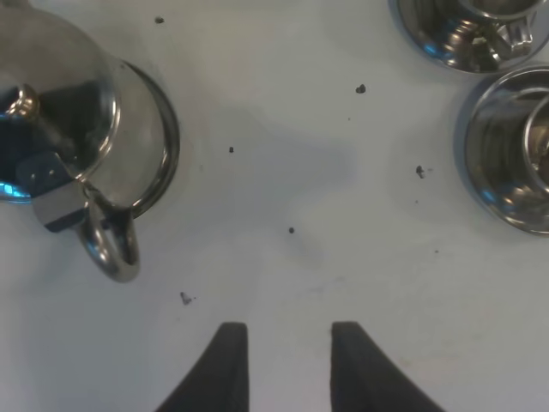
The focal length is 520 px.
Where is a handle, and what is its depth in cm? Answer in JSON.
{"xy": [117, 261], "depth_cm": 22.2}
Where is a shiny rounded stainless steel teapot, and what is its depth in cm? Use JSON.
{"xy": [90, 135], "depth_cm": 20.0}
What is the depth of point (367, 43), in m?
0.29
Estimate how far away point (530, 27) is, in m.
0.29
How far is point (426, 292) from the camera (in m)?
0.29
